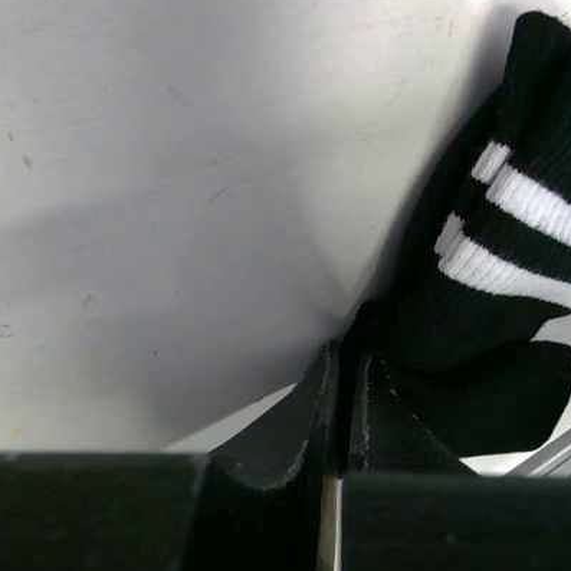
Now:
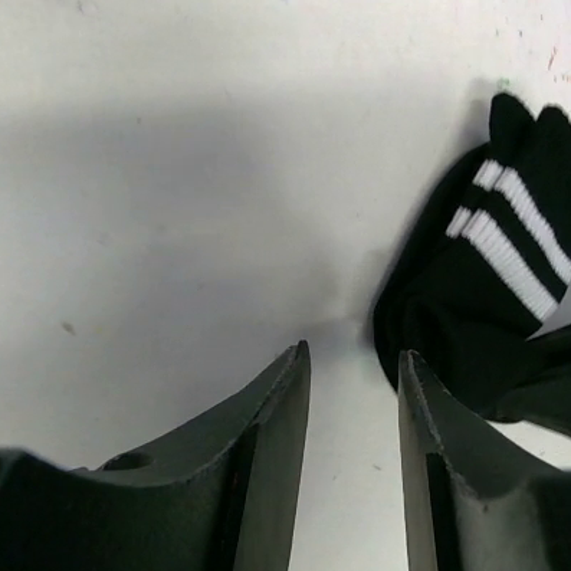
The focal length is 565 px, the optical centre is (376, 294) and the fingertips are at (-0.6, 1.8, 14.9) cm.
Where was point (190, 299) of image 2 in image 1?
[147, 371]
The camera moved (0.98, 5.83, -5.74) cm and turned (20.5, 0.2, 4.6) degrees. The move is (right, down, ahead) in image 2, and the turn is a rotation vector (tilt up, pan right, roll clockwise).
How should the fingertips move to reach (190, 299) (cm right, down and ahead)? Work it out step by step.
Same point in image 1: (147, 371)
Lens distortion: small
With the camera's turn undone = (147, 371) rotated by (-20.5, -0.2, -4.6) degrees = (131, 620)
Parallax in y = 620 − 299 = 321 px
Pixels from centre = 620 − 294 = 326 px
Depth = (focal length × move down − pixels from centre × move ahead) / parallax = (565 × 5.83 − 326 × (-5.74)) / 321 = (3293.95 − (-1871.24)) / 321 = 5165.19 / 321 = 16.1 cm
Right of the camera = (x − centre x) × depth / focal length = (190 − 376) × 16.1 / 565 = -5.3 cm
Down from the camera = (y − centre y) × depth / focal length = (299 − 294) × 16.1 / 565 = 0.1 cm
Offset = (right, down, depth) − fingertips = (-5.3, 0.1, 16.1) − (-0.6, 1.8, 14.9) = (-4.7, -1.7, 1.2) cm
Between the fingers? no
